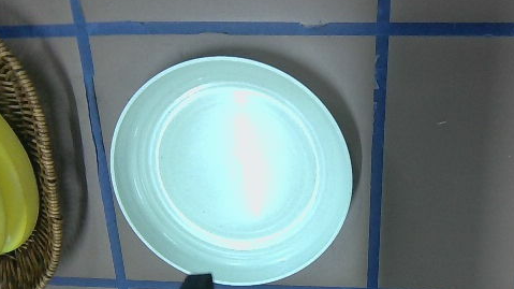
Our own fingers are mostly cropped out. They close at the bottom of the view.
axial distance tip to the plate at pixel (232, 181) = 26.3 centimetres
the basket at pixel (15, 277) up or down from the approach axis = down
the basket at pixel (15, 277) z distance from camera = 45.5 centimetres
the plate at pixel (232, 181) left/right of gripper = left
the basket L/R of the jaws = left
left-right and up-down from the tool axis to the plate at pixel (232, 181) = 9.9 centimetres left, 3.1 centimetres down
